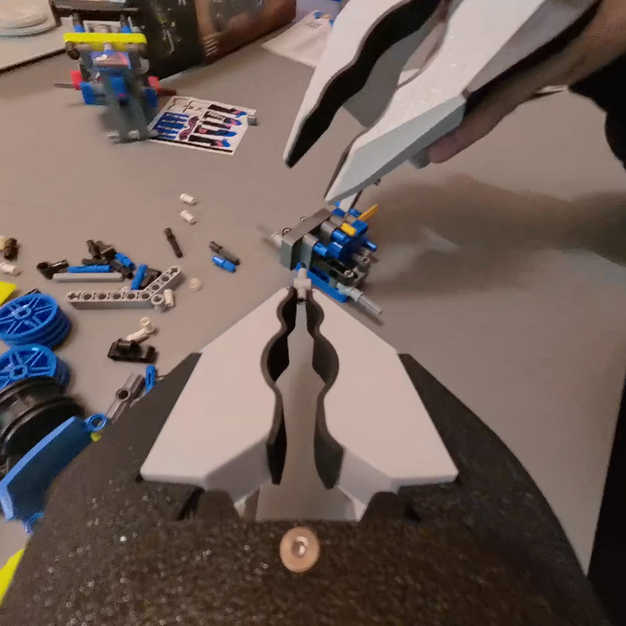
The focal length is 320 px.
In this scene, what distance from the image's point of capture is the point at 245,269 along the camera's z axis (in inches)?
8.53

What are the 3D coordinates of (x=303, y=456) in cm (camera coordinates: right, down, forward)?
(-0.5, 7.1, 15.5)

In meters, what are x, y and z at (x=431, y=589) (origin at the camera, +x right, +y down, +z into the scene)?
(0.017, 0.039, 0.045)

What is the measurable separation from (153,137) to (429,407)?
0.32m

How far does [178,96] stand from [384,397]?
14.68 inches

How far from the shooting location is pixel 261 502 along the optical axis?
0.14 metres

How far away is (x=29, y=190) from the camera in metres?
0.24

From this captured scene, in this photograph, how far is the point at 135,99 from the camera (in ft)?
0.87

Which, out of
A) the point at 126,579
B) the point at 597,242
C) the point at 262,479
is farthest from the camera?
the point at 597,242

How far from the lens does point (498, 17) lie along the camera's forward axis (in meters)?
0.13

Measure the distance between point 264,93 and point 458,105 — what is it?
284mm

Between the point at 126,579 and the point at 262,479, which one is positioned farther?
the point at 262,479

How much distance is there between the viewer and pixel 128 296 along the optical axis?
0.19 metres

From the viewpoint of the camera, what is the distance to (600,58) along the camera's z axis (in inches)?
6.17

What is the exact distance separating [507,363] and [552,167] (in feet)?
0.77

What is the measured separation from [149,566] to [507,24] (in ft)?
0.61

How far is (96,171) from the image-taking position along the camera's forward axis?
25.5 cm

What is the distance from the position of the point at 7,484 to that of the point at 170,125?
298mm

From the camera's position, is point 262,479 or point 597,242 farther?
point 597,242

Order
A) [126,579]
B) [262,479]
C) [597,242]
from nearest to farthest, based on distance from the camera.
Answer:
[126,579] < [262,479] < [597,242]

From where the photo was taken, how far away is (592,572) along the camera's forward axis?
144 millimetres

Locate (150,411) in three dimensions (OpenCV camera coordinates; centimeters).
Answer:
(-3.9, 2.4, 7.5)
